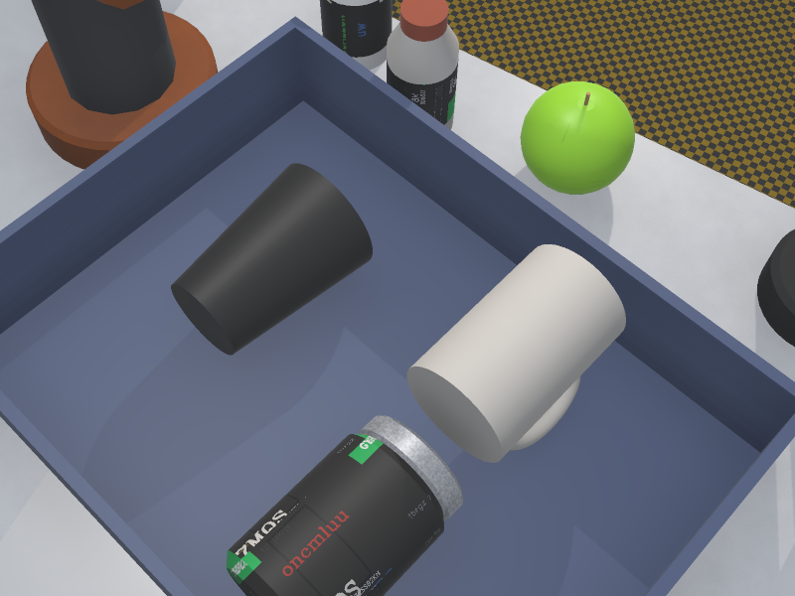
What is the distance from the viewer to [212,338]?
0.61 metres

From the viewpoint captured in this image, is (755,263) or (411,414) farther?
(755,263)

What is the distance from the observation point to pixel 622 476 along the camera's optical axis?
59.1 cm

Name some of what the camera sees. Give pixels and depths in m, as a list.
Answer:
- cup (273, 259): 0.584 m
- mug (519, 354): 0.522 m

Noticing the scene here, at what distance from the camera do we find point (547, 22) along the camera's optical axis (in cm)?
166.6

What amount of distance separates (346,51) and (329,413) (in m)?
0.27

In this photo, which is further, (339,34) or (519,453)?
(339,34)

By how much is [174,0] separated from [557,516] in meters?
0.48

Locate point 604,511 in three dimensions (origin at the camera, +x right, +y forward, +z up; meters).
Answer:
(0.118, 0.581, -0.121)

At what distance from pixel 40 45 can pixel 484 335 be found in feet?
1.44

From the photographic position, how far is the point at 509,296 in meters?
0.54

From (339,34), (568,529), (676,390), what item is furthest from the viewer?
(339,34)

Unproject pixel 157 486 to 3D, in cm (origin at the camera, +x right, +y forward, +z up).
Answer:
(-13.8, 58.7, -10.8)

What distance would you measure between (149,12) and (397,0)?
1108 millimetres

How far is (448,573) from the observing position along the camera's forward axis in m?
0.56

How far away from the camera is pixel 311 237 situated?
592mm

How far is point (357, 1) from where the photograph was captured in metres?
0.69

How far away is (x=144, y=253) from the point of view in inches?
26.17
